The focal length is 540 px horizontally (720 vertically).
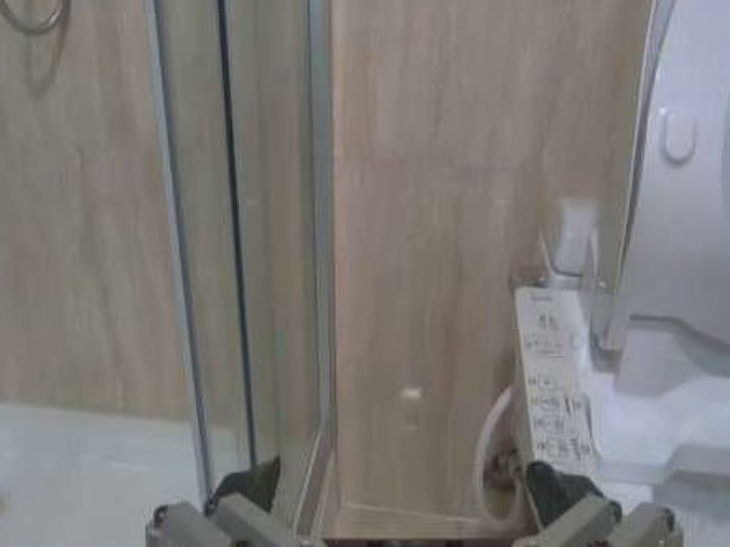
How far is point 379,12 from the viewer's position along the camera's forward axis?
0.89m

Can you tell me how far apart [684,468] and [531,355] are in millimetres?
199

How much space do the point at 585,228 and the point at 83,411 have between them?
102.7cm

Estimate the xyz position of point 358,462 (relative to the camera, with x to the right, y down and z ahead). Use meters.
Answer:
(-0.016, 0.305, 1.137)

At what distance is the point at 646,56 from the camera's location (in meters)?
0.57

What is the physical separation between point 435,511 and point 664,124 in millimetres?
783

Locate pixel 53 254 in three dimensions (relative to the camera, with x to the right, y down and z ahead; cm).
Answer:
(-60.3, -2.6, 105.5)

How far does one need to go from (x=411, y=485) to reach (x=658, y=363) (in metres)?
0.62

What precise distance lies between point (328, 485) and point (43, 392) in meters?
0.62

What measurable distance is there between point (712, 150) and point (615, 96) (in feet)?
1.10

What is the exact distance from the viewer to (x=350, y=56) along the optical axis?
90.9 cm

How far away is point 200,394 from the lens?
594 millimetres

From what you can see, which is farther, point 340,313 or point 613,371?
point 340,313

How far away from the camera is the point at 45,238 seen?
1.05m

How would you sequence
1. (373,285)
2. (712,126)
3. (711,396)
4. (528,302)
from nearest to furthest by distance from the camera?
1. (712,126)
2. (711,396)
3. (528,302)
4. (373,285)

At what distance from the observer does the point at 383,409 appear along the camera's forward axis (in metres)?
1.10

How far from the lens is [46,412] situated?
3.819ft

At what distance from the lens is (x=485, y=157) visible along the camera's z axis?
924 millimetres

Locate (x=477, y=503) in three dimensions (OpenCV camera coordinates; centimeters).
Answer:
(23.9, 37.0, 112.2)

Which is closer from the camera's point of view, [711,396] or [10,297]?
[711,396]

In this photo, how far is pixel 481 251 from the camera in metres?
0.97

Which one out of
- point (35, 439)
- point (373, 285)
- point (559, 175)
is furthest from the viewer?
point (35, 439)

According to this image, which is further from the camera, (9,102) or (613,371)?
(9,102)
